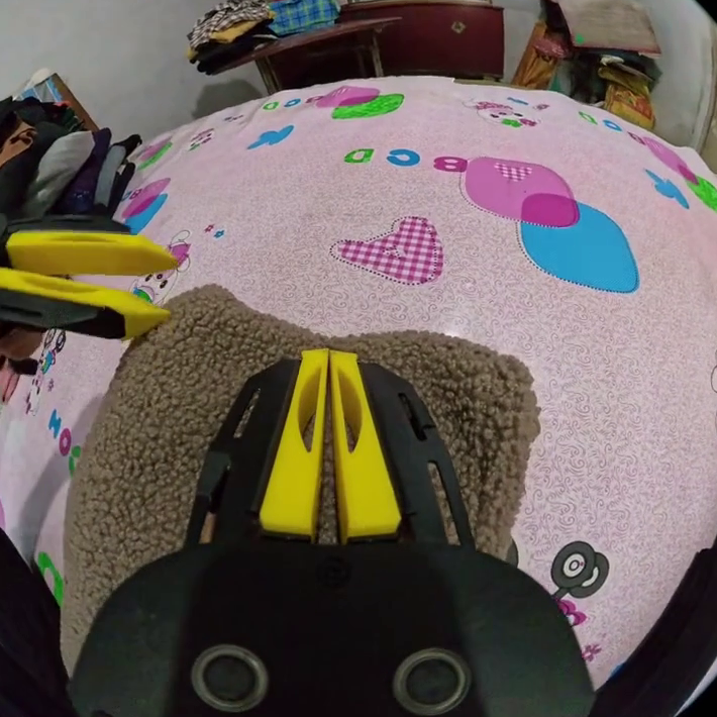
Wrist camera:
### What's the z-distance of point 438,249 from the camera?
236 mm

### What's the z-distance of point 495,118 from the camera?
326 mm

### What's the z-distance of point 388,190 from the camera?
280 mm

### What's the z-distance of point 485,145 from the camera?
295 mm

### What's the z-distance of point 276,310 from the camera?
239 mm

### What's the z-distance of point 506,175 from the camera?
266 mm

